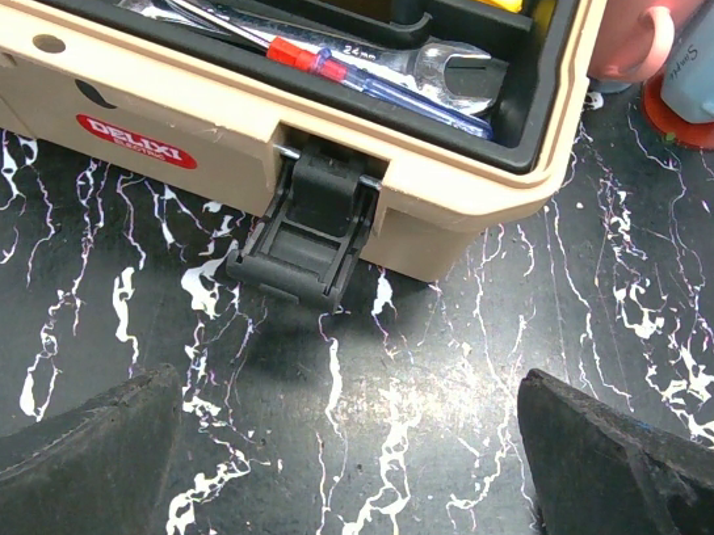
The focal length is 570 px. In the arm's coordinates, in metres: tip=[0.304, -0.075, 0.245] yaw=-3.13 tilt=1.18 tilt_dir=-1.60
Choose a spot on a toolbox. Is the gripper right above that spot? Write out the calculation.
Toolbox: pixel (365, 181)
Going straight down, the gripper lands at: (323, 443)
Gap right in the image ≈ 0.012 m
Gap up in the image ≈ 0.101 m
Image right, in the arm's axes = (cos(yaw), sin(yaw)) = (cos(-3.13), sin(-3.13)) = (-1.000, -0.012)
Image up, in the arm's axes = (-sin(yaw), cos(yaw)) = (0.012, -1.000)
Move = gap right × image right + gap up × image up = 0.012 × (-1.000, -0.012) + 0.101 × (0.012, -1.000) = (-0.011, -0.101) m
New position = tip + move = (0.304, -0.075) + (-0.011, -0.101) = (0.293, -0.176) m
Distance to move = √((-0.011)² + (-0.101)²) = 0.102 m
Lined up (within 0.02 m)? 0.102 ≥ 0.02, so no
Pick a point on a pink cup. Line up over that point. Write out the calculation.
Pink cup: pixel (620, 39)
Going straight down, the gripper lands at: (323, 443)
Gap right in the image ≈ 0.204 m
Gap up in the image ≈ 0.276 m
Image right, in the arm's axes = (cos(yaw), sin(yaw)) = (cos(-3.13), sin(-3.13)) = (-1.000, -0.012)
Image up, in the arm's axes = (-sin(yaw), cos(yaw)) = (0.012, -1.000)
Move = gap right × image right + gap up × image up = 0.204 × (-1.000, -0.012) + 0.276 × (0.012, -1.000) = (-0.201, -0.278) m
New position = tip + move = (0.304, -0.075) + (-0.201, -0.278) = (0.103, -0.353) m
Distance to move = √((-0.201)² + (-0.278)²) = 0.343 m
Lined up before moving (within 0.02 m)? 0.343 ≥ 0.02, so no
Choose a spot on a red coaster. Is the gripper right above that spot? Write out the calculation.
Red coaster: pixel (713, 135)
Going straight down, the gripper lands at: (323, 443)
Gap right in the image ≈ 0.309 m
Gap up in the image ≈ 0.241 m
Image right, in the arm's axes = (cos(yaw), sin(yaw)) = (cos(-3.13), sin(-3.13)) = (-1.000, -0.012)
Image up, in the arm's axes = (-sin(yaw), cos(yaw)) = (0.012, -1.000)
Move = gap right × image right + gap up × image up = 0.309 × (-1.000, -0.012) + 0.241 × (0.012, -1.000) = (-0.306, -0.245) m
New position = tip + move = (0.304, -0.075) + (-0.306, -0.245) = (-0.002, -0.320) m
Distance to move = √((-0.306)² + (-0.245)²) = 0.392 m
Lined up (within 0.02 m)? 0.392 ≥ 0.02, so no
